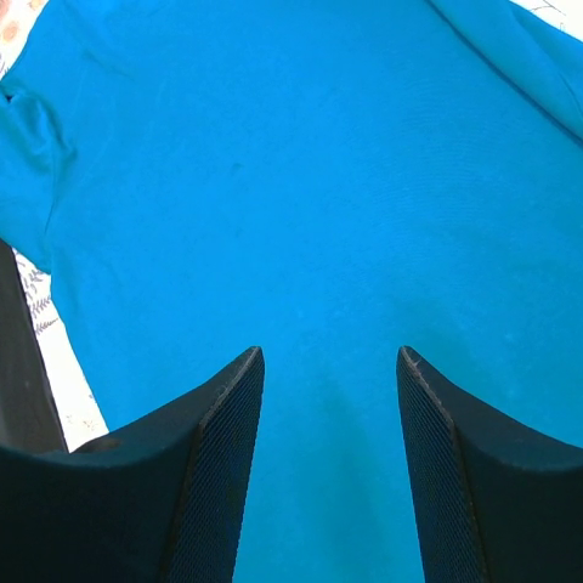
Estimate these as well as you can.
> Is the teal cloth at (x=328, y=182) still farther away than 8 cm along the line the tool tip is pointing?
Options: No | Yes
Yes
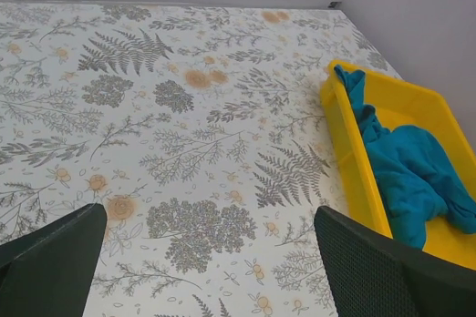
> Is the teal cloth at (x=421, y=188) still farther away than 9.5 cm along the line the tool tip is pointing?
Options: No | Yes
Yes
